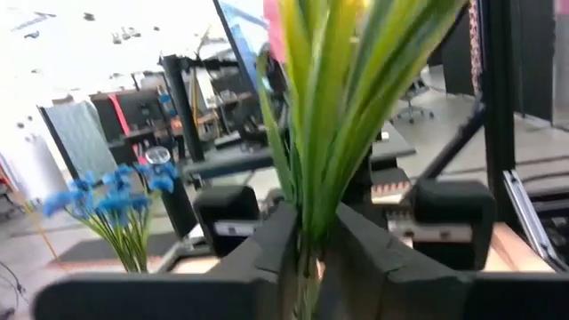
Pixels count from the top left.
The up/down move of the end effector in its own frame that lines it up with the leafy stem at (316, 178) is 2.0 cm up.
